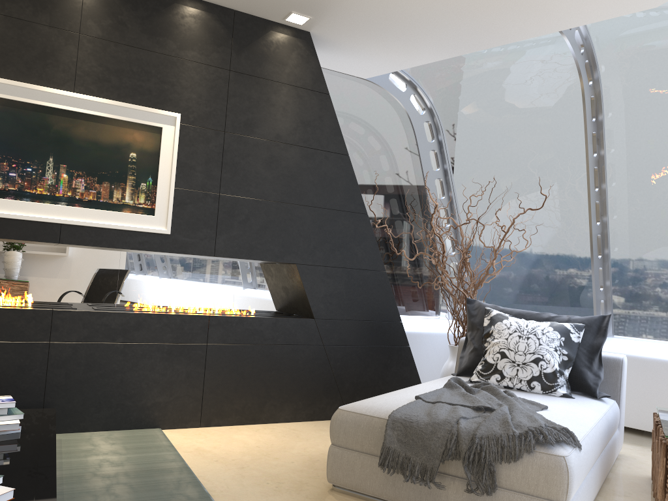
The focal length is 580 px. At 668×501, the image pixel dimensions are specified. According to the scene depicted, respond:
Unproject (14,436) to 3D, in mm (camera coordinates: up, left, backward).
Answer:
(-902, 1549, -2801)

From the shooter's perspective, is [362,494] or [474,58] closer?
[362,494]

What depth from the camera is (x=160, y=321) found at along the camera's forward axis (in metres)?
3.79

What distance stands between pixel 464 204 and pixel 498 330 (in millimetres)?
2411

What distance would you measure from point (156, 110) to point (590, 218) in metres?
3.58

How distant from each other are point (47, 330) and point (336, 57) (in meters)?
3.02

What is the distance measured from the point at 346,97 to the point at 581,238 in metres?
2.55

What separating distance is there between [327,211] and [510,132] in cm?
223

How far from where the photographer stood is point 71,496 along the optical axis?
8.47ft

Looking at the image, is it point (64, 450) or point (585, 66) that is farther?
point (585, 66)

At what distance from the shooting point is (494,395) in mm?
3141

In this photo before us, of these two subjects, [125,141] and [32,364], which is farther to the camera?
[125,141]

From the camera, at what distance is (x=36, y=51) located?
3.47 m

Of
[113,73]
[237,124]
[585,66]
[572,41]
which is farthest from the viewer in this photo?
[585,66]

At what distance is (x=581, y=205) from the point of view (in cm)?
522

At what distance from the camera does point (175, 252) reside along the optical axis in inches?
151

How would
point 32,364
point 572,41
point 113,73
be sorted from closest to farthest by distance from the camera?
point 32,364
point 113,73
point 572,41

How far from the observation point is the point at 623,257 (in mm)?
5074

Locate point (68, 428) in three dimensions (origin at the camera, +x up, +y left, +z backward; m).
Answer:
(-1.09, 1.62, -3.53)

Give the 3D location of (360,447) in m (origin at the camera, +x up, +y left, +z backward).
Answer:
(-0.97, -0.13, -2.84)

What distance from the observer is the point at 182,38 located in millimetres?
3884

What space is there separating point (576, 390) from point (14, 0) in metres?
4.16

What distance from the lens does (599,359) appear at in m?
3.77
